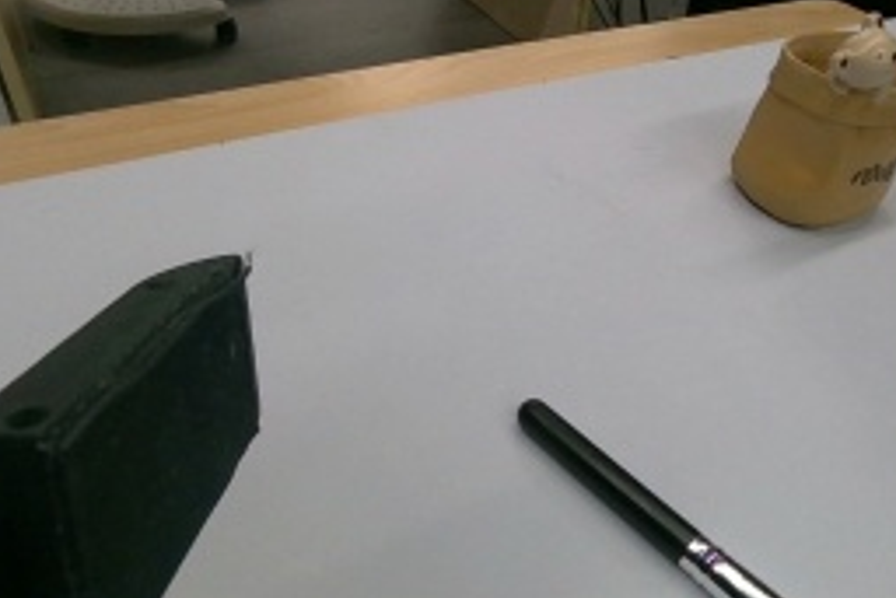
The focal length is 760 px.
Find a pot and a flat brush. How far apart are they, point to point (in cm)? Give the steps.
Pot: pixel (824, 148), depth ≈ 35.7 cm
Flat brush: pixel (642, 508), depth ≈ 23.9 cm
Offset in the image plane ≈ 16.7 cm
Depth offset = 35.7 - 23.9 = 11.8 cm
Distance = √(offset in the image plane² + depth offset²) = √(16.7² + 11.8²) = 20.4 cm
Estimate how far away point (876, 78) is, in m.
0.33
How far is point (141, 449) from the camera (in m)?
0.07
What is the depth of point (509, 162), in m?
0.41
